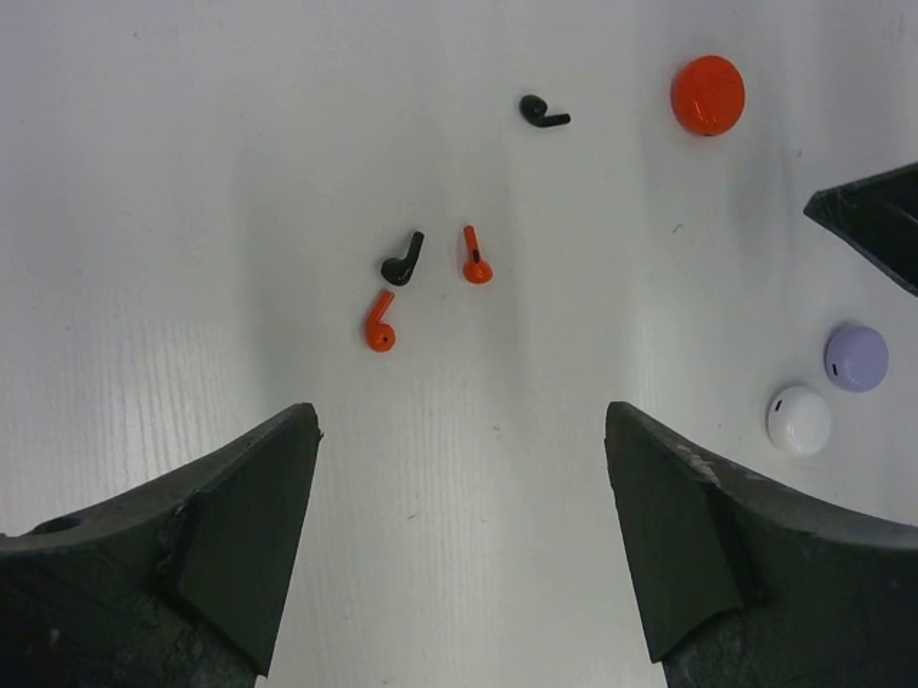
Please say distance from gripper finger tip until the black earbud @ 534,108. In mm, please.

The Euclidean distance from the gripper fingertips to the black earbud @ 534,108 is 230 mm.

